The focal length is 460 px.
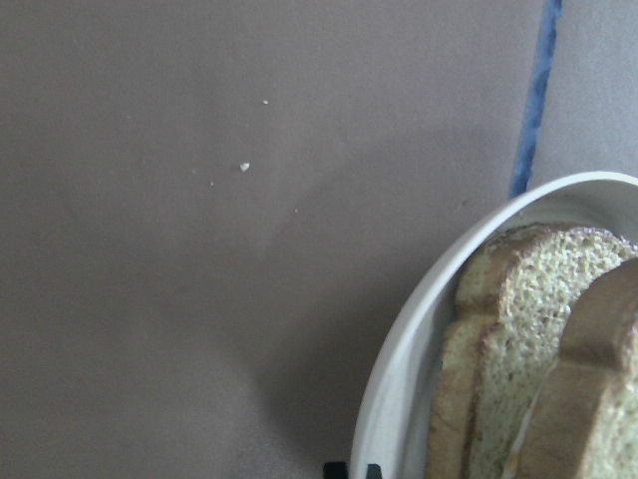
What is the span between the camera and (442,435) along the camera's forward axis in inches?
6.17

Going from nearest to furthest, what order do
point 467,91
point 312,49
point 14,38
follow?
1. point 14,38
2. point 312,49
3. point 467,91

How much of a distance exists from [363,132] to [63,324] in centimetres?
12.9

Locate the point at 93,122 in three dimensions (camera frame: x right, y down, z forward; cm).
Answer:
(-7.5, -4.0, 15.3)

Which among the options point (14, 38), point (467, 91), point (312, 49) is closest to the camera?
point (14, 38)

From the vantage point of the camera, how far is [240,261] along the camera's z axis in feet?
0.570

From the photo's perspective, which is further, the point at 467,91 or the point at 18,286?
the point at 467,91

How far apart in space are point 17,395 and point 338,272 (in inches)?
4.73

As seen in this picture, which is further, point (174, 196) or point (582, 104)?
point (582, 104)

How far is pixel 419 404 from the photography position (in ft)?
0.552

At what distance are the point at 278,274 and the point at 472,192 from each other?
3.62 inches

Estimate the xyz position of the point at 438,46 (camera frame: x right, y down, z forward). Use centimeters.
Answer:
(4.8, -8.0, 18.8)

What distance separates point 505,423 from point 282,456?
0.089m

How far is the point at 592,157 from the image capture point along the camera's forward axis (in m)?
0.221

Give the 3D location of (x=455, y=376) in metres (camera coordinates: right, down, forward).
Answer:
(0.046, 0.046, 0.158)

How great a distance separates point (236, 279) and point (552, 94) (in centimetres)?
16.2

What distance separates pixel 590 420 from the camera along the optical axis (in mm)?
130

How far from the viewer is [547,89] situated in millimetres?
208

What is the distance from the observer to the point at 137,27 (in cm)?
15.4

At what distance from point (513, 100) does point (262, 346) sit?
5.91 inches

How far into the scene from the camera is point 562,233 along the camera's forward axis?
166 mm

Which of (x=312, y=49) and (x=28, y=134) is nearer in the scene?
(x=28, y=134)

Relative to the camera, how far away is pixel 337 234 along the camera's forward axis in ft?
0.605
